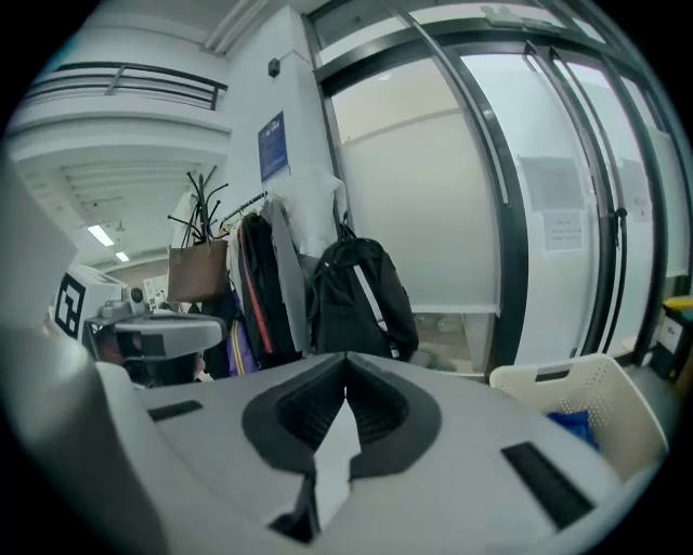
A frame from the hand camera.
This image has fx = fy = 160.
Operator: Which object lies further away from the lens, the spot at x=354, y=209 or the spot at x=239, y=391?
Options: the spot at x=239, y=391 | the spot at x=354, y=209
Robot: the spot at x=354, y=209
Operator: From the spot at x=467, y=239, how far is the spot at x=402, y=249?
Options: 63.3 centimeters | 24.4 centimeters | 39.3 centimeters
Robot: 39.3 centimeters
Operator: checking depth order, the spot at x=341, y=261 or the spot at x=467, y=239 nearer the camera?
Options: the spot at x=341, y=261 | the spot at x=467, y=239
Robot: the spot at x=341, y=261
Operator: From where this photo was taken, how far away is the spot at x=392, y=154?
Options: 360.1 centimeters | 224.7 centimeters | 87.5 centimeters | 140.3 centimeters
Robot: 87.5 centimeters
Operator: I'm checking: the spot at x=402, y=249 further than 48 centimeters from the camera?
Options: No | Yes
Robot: Yes
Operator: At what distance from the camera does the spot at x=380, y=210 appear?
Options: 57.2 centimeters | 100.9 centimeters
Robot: 100.9 centimeters
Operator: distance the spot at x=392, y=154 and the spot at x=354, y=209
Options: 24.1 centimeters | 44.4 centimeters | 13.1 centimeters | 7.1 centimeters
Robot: 44.4 centimeters
